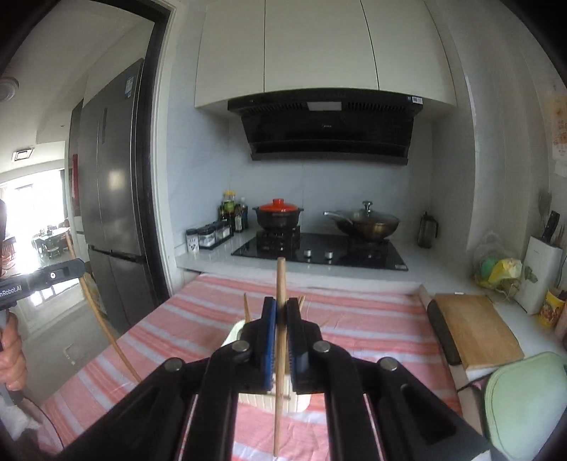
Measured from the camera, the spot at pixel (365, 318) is 0.577 m away.
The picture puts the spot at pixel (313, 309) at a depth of 0.638 m.
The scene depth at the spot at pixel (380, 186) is 1.106 m.
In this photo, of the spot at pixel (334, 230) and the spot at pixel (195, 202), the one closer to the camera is the spot at pixel (195, 202).
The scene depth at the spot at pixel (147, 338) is 0.479 m.
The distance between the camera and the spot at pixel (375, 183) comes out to 1.110 m.
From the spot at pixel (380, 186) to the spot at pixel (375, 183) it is 0.029 m.
